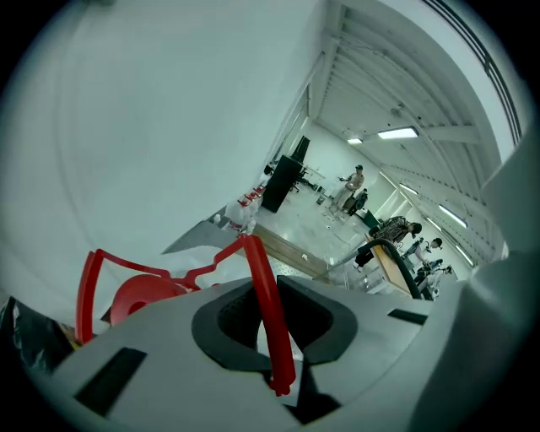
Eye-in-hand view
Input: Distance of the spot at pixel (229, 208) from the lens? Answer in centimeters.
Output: Roughly 139.4 cm.
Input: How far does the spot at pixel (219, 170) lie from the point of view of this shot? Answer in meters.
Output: It's 0.875 m away.
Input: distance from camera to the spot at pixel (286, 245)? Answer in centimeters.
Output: I'd say 177.5 cm.
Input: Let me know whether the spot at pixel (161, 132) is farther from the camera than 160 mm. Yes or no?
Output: Yes.
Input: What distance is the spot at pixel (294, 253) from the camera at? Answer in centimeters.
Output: It's roughly 172.7 cm from the lens.
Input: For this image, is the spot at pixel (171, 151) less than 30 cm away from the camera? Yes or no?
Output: No.
